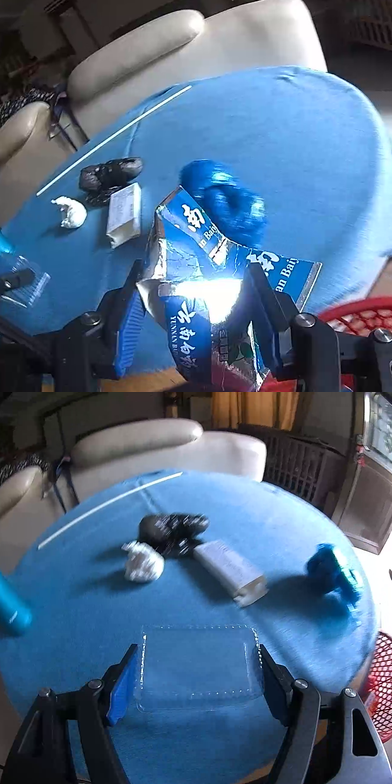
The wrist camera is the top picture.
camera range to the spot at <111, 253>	13 in
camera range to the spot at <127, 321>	3 in
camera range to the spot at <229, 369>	4 in
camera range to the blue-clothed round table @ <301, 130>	14 in
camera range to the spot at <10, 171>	39 in
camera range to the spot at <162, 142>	21 in
